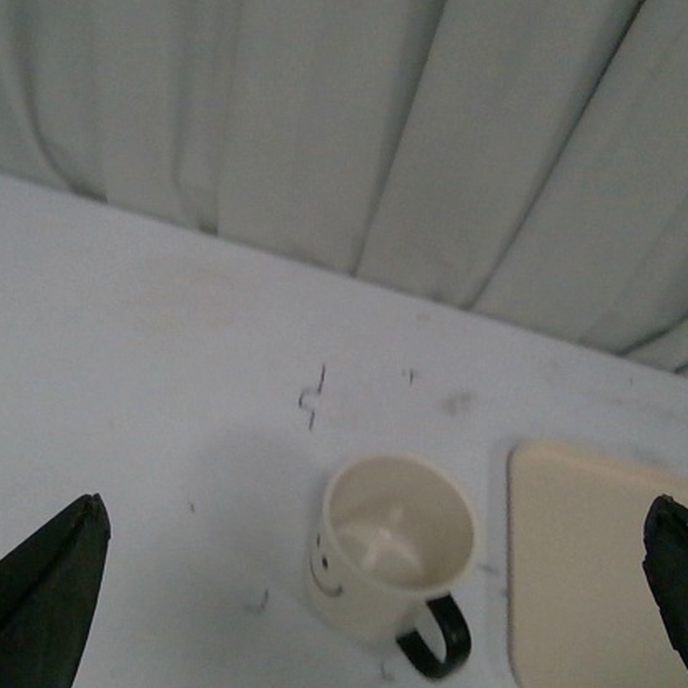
Left or right of the gripper: the mug? Return JSON.

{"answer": "right"}

Would you need to slide right to line up with the handle? Return JSON.

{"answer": true}

Vertically, in the tool's frame, how far is it from the tool tip's line to the handle? (in mm) Return JSON. Positive means down.

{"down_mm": 224}

in gripper-cam coordinates, is the mug an up move or a down move? Return JSON.

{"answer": "down"}

What's the range from the camera to the handle? (in mm) Return JSON.

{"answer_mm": 355}

